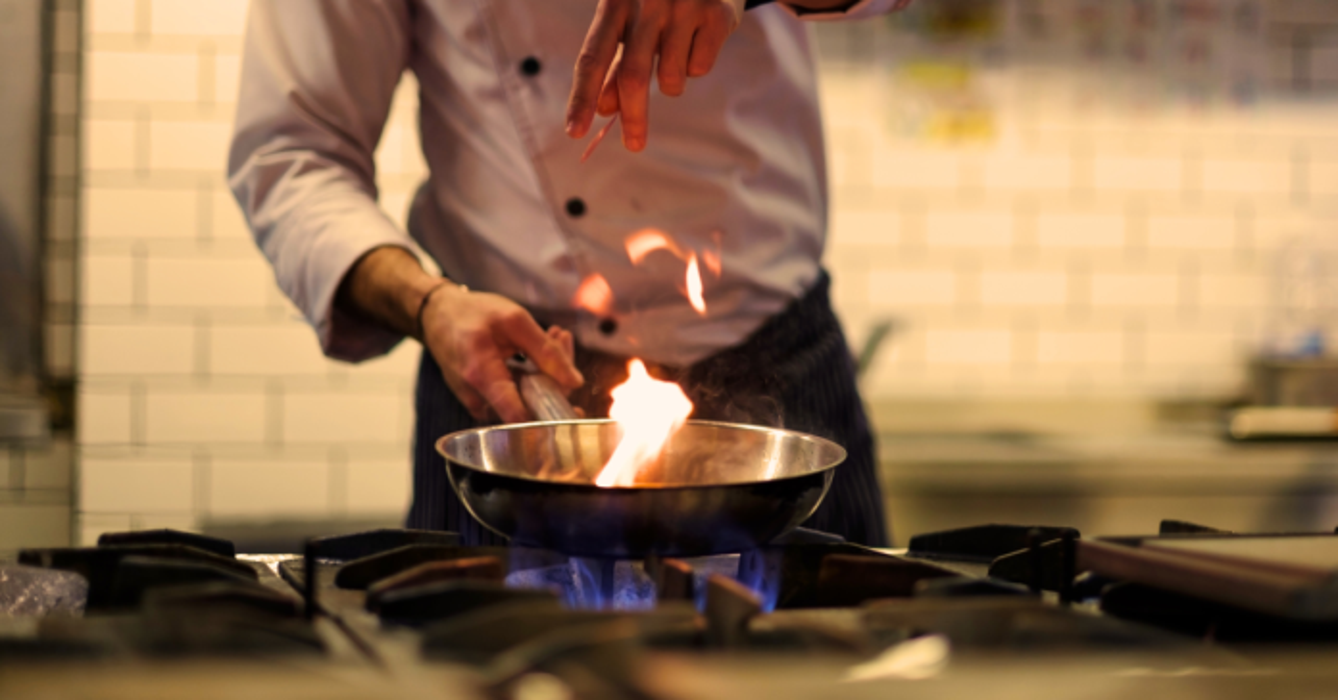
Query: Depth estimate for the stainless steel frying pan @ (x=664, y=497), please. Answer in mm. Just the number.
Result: 998
